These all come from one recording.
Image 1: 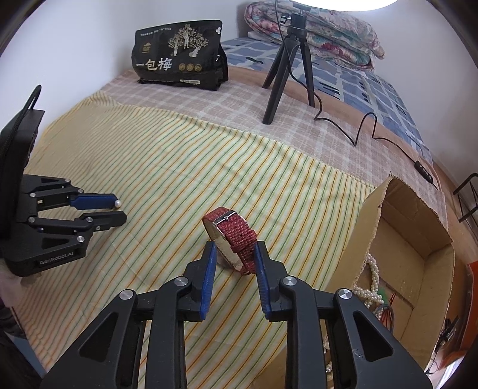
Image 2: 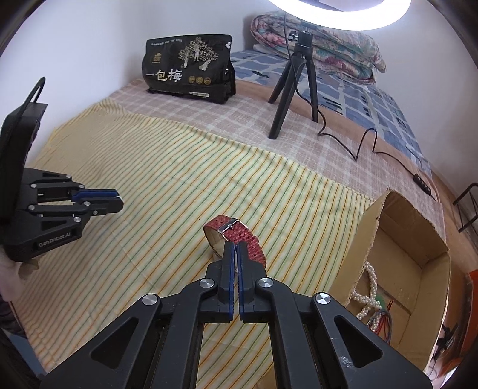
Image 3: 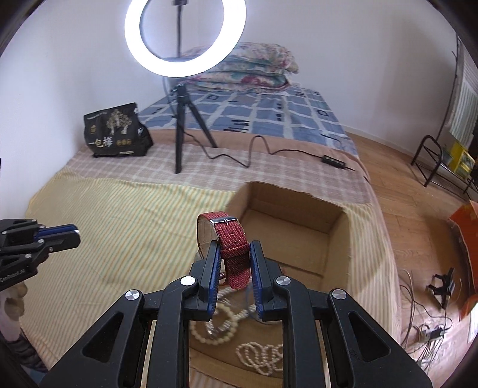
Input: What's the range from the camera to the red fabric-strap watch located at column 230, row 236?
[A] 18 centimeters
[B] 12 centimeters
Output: B
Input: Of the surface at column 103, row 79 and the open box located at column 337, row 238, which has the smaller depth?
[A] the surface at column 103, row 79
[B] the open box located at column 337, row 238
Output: B
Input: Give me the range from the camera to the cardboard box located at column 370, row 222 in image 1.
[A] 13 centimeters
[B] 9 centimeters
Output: A
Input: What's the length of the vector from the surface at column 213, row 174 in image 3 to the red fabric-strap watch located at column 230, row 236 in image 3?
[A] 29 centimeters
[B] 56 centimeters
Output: A
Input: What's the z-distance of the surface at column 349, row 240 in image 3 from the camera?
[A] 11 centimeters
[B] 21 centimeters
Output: B
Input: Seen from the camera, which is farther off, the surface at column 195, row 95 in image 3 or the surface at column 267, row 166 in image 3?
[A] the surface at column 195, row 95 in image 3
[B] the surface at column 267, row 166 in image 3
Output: A
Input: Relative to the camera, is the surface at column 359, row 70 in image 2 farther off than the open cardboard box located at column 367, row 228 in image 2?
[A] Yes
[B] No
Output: A
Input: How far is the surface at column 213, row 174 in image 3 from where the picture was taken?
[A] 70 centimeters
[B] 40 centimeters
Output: B
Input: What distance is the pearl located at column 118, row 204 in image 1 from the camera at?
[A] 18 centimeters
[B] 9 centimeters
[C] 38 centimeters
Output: A
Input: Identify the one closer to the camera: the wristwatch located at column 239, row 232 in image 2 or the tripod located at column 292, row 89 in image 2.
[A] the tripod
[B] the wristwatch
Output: B
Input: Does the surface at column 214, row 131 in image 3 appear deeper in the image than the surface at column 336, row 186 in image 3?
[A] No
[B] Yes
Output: B
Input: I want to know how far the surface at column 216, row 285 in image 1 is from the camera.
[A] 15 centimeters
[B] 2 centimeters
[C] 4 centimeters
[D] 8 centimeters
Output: A
